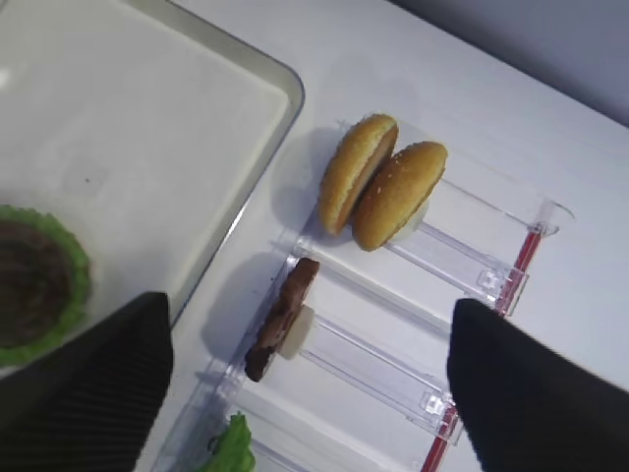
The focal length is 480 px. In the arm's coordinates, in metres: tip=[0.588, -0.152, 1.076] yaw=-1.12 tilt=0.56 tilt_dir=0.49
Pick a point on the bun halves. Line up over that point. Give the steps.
Bun halves: at (380, 192)
Spot straight below the gripper: (322, 313)
Gap right in the picture ≈ 0.040 m
Gap up in the picture ≈ 0.080 m
Picture right, in the arm's axes = (cos(yaw), sin(yaw)) = (cos(-1.12), sin(-1.12)) = (0.436, -0.900)
Picture up, in the arm's axes = (-sin(yaw), cos(yaw)) = (0.900, 0.436)
Move = gap right * picture right + gap up * picture up = 0.040 * (0.436, -0.900) + 0.080 * (0.900, 0.436) = (0.089, -0.001) m
Target = tip + move = (0.588, -0.152) + (0.089, -0.001) = (0.677, -0.153) m
Distance to move = sqrt(0.089^2 + (-0.001)^2) = 0.089 m
Lined up before the move (within 0.02 m)? 0.089 >= 0.02, so no
